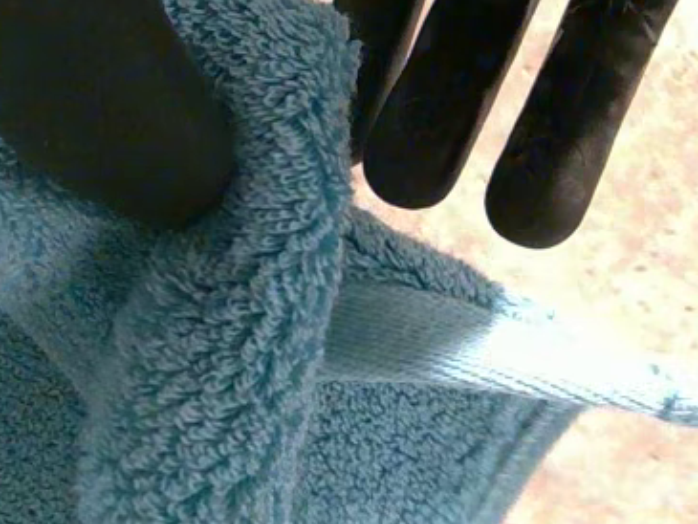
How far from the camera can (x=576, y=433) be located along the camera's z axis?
0.707m

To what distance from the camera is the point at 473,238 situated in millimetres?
713

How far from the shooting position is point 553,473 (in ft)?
2.342

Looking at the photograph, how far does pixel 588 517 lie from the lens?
0.709 metres

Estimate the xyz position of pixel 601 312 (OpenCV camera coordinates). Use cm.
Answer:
(22.5, 4.5, 69.2)

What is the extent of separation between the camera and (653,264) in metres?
0.680

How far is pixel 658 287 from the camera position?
68.0cm

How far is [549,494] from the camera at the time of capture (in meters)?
0.715

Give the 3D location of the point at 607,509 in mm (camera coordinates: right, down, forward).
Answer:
(232, 223, 705)

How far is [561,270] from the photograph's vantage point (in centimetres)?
69.8

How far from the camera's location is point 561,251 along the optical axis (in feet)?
2.282
